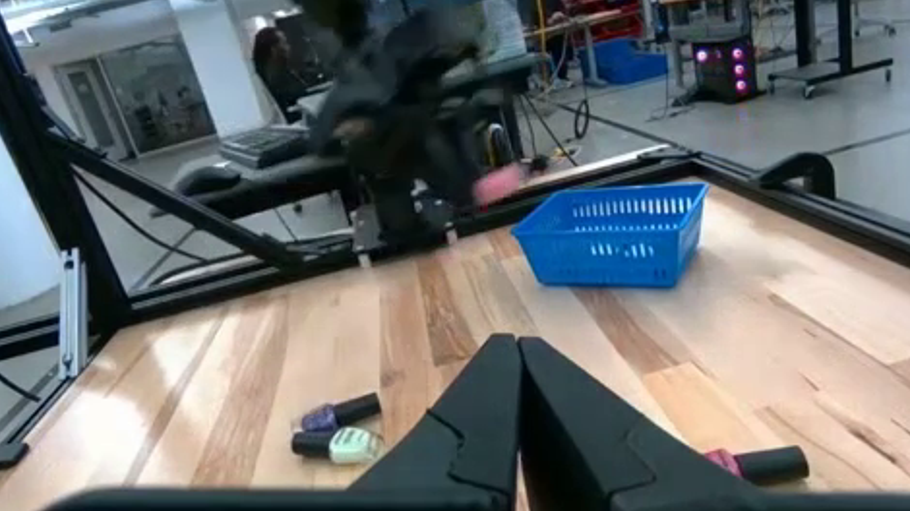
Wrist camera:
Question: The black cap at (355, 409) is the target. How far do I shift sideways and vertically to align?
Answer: left 8.5 cm, down 20.1 cm

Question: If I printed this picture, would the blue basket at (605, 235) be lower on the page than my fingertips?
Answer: no

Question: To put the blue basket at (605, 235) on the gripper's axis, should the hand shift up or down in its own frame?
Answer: down

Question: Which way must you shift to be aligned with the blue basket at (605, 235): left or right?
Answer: right

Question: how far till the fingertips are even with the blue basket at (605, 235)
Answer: around 39.8 cm

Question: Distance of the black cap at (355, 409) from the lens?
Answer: around 44.0 cm

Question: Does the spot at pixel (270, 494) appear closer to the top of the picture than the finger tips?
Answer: no

